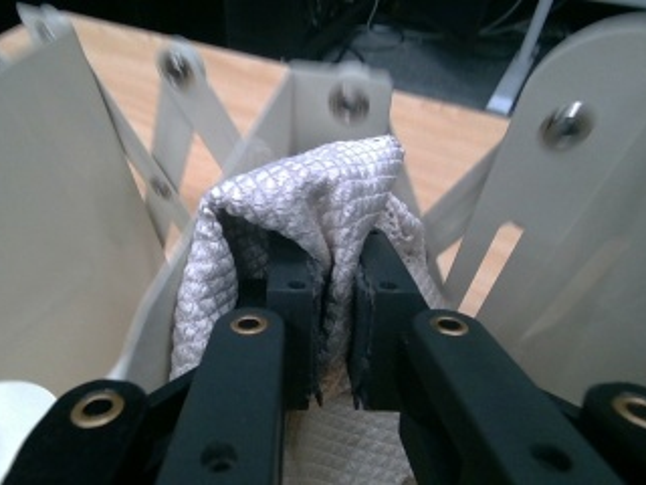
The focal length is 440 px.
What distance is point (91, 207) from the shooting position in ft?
0.516

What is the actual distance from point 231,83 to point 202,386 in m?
0.365

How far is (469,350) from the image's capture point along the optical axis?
67 mm

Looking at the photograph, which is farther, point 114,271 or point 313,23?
point 313,23

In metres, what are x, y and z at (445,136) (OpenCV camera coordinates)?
(0.089, -0.078, 0.331)

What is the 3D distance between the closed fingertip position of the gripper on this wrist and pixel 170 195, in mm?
88

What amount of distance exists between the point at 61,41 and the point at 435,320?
134mm

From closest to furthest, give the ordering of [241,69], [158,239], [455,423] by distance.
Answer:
[455,423] < [158,239] < [241,69]

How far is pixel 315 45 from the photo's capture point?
4.955ft

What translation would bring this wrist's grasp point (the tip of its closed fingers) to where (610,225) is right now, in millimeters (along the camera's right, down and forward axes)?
(71, -11, 1)

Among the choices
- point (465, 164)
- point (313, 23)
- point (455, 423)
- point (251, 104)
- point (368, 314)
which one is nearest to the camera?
point (455, 423)

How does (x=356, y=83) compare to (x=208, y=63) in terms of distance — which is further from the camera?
(x=208, y=63)

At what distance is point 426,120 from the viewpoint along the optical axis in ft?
1.129

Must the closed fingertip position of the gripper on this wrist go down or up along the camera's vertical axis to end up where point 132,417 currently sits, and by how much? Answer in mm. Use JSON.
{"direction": "down", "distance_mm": 16}

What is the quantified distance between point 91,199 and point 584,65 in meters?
0.154

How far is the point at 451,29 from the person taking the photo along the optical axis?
1.545 meters

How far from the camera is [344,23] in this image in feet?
5.311

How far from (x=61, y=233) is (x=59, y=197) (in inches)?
0.54

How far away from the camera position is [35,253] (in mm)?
140

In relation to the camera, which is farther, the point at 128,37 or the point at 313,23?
the point at 313,23

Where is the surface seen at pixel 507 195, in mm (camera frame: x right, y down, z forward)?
(47, -12, 116)

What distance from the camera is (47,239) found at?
0.143 meters

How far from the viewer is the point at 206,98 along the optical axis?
0.130 metres

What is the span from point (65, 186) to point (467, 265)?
0.131 metres

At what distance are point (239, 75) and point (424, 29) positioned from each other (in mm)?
1541

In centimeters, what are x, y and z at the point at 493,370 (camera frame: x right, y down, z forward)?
(2.3, 1.8, 6.3)

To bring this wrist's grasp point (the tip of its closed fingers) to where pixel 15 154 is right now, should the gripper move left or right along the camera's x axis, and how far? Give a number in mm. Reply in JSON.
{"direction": "left", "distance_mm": 92}
